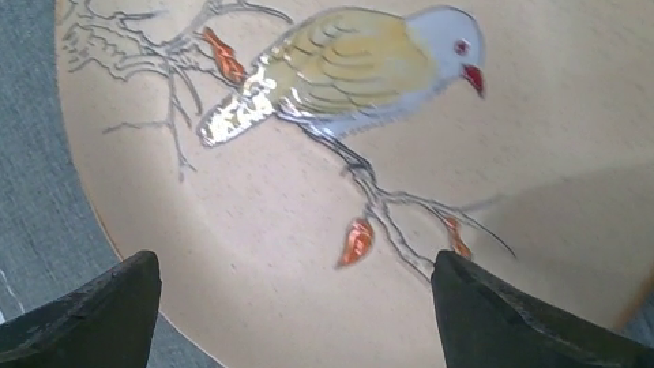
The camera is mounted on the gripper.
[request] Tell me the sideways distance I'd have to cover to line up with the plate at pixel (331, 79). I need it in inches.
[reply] Right: 0.5 in.
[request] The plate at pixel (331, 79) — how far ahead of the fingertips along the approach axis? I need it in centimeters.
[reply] About 5.2 cm.
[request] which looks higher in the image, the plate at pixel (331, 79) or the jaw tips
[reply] The plate at pixel (331, 79).
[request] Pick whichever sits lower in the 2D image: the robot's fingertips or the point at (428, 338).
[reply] The point at (428, 338).
